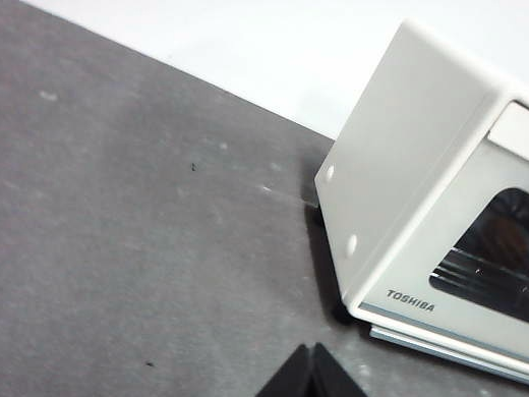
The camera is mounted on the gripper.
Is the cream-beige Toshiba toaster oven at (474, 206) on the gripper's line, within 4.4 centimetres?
no
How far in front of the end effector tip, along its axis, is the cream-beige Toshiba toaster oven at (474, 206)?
6.9 inches or so.
